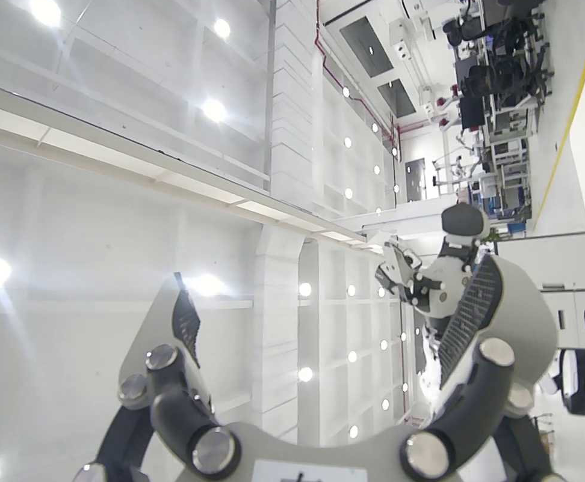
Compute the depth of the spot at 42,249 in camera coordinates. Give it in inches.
142.7 in

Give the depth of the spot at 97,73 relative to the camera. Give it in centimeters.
388.2 cm

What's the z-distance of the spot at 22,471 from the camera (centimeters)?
320.9 cm

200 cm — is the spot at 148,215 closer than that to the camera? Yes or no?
No

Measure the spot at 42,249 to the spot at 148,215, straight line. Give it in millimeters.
1402 mm

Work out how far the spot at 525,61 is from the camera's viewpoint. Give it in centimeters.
366.1 cm

